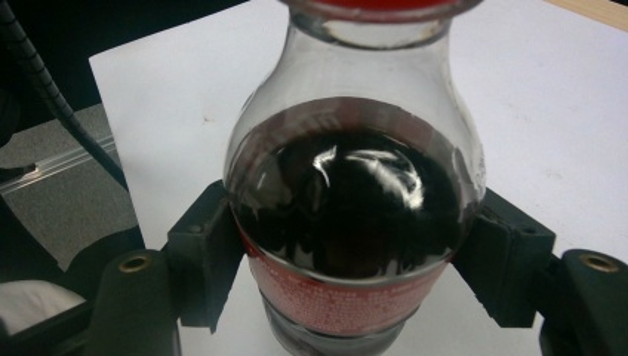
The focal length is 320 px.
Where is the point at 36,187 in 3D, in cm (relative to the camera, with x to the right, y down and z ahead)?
(-101.7, 3.7, 117.2)

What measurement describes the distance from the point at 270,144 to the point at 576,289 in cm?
6.5

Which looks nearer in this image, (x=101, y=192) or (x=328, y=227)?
(x=328, y=227)

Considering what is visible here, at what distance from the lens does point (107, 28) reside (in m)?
0.836

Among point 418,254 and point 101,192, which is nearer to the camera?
point 418,254

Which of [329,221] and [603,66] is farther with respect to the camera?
[603,66]

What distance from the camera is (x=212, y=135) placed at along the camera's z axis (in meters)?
0.290

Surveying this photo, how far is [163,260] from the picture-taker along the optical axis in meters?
0.069

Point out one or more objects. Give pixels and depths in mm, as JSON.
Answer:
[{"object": "cola bottle", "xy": [356, 206], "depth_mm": 65}]

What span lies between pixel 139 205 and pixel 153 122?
3.80 inches

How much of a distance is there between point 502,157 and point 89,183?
132.7cm

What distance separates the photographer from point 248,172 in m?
0.073

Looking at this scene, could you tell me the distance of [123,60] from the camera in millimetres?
380

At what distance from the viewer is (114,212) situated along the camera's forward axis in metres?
1.070

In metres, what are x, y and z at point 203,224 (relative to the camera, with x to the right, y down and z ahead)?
(-0.025, 0.011, 0.074)

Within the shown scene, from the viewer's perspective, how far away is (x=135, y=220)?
1.038 metres

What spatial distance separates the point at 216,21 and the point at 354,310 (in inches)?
17.11

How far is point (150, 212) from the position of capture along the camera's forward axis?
24.6 centimetres
